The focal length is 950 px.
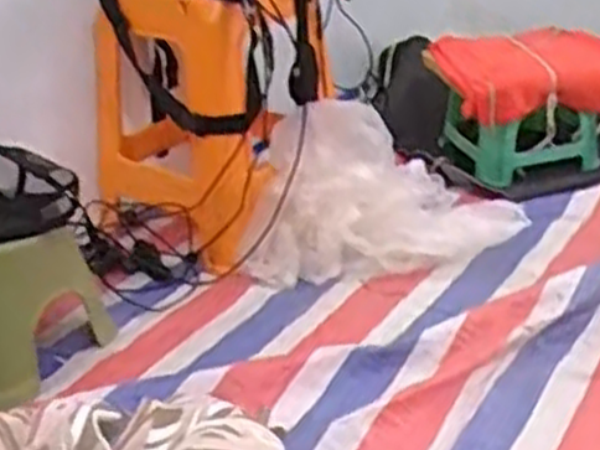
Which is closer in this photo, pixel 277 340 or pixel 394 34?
pixel 277 340

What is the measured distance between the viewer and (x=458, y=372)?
139.3 cm

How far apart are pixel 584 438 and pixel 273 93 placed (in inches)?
30.54

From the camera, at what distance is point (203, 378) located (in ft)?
4.559

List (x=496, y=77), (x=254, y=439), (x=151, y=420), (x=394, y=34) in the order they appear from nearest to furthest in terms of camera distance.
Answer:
1. (x=254, y=439)
2. (x=151, y=420)
3. (x=496, y=77)
4. (x=394, y=34)

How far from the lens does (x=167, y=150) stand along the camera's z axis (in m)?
2.092

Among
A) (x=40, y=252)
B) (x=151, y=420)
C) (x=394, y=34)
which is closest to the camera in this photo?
(x=151, y=420)

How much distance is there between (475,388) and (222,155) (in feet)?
2.016

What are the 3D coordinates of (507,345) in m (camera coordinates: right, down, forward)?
(0.308, 0.179, 1.431)

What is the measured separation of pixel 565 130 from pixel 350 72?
0.485 m

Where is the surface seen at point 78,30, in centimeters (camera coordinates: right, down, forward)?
(-47.9, -42.2, 203.3)

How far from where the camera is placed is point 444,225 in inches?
67.99

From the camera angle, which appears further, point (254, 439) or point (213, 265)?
point (213, 265)

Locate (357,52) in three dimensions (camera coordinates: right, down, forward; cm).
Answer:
(11.5, -34.6, 191.6)

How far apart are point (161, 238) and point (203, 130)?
0.314 meters

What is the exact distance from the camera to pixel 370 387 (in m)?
1.375

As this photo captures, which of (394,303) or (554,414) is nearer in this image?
(554,414)

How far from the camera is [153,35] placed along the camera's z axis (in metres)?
1.756

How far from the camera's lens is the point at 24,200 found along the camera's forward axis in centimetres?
148.7

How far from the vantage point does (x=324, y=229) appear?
1695mm

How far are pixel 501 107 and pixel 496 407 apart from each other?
0.790m

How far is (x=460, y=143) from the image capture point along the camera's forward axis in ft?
6.885

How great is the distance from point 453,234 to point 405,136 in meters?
0.866
